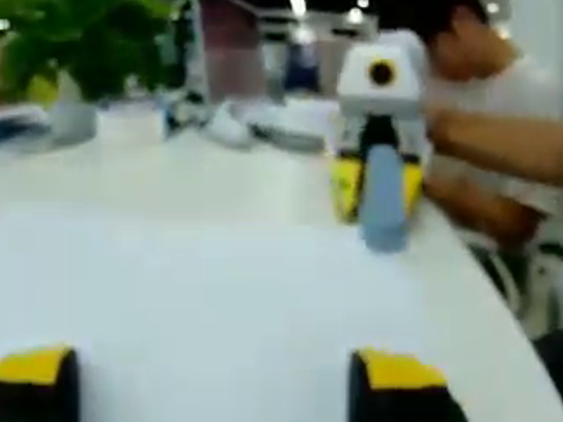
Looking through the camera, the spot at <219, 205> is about 28 cm away.
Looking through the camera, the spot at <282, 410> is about 11 cm away.
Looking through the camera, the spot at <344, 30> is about 521 cm away.
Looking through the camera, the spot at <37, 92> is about 44 cm away.
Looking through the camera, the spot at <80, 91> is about 45 cm away.
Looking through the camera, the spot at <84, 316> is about 14 cm away.
